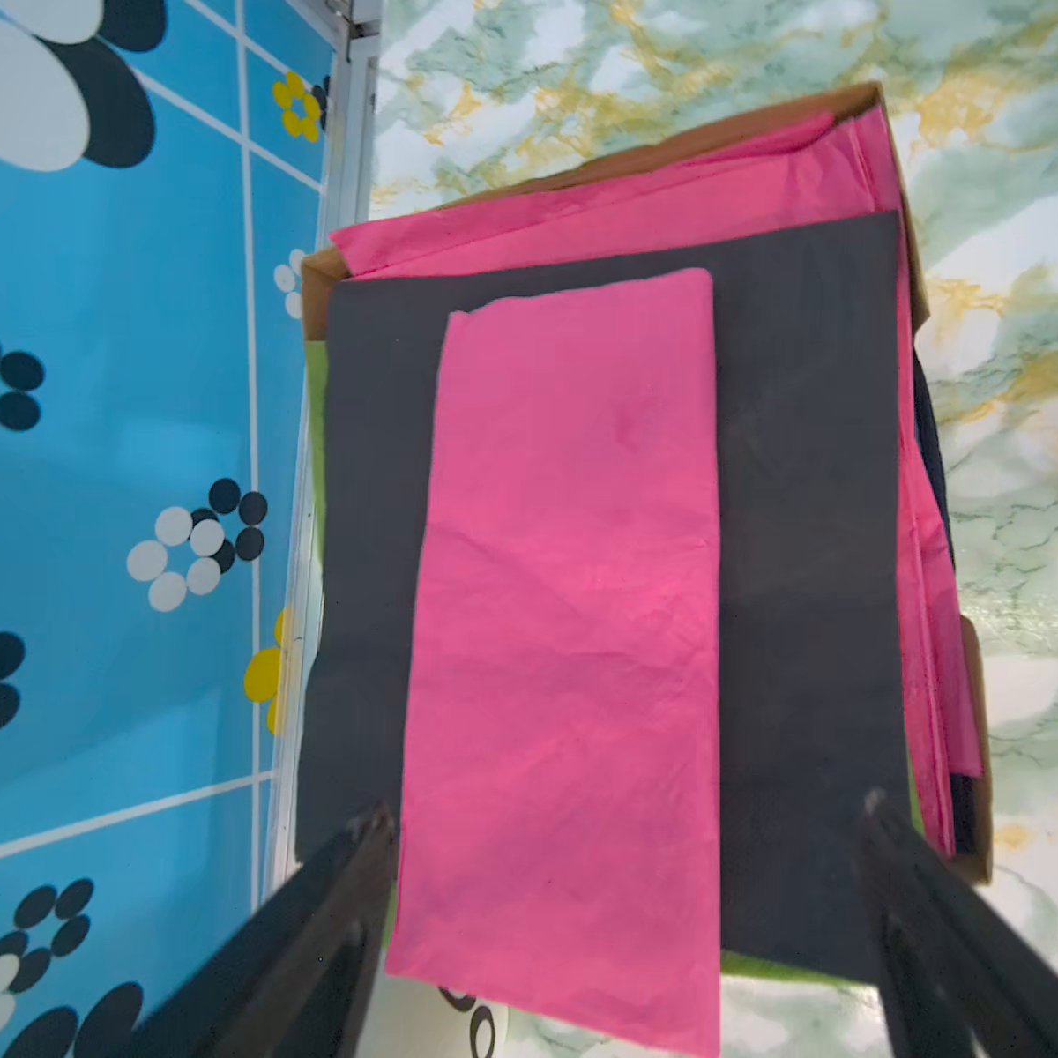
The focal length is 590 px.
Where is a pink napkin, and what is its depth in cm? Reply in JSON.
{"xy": [562, 703], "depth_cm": 18.9}
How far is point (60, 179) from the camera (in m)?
0.23
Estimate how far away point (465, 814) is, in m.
0.19
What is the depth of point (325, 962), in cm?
7.7
